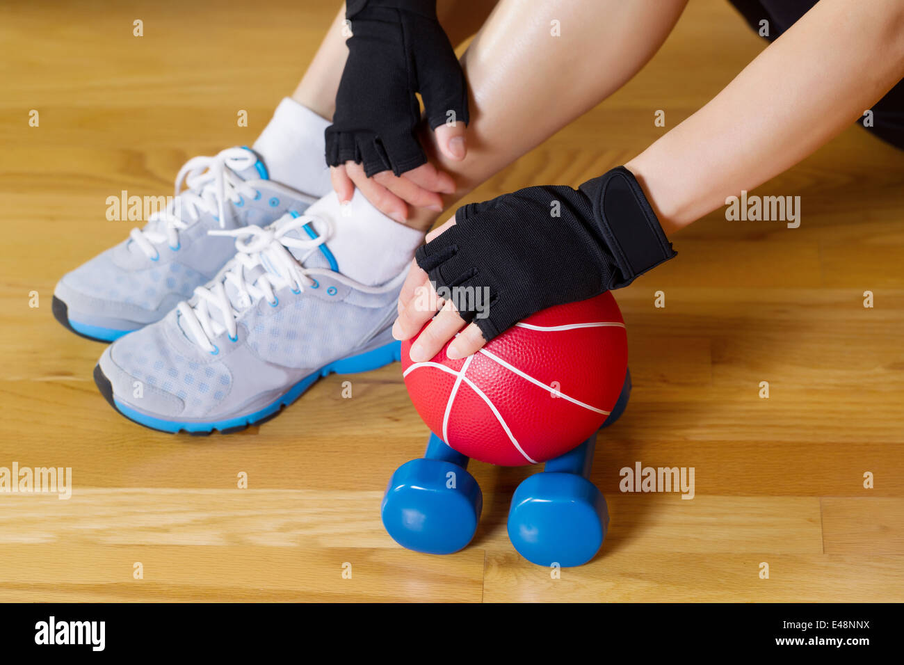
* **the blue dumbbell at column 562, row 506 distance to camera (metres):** 0.773
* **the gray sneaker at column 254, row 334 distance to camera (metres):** 0.900
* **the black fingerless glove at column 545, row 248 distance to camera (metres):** 0.765
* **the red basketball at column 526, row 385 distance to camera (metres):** 0.772
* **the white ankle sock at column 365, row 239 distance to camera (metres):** 0.884
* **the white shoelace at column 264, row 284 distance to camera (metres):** 0.894
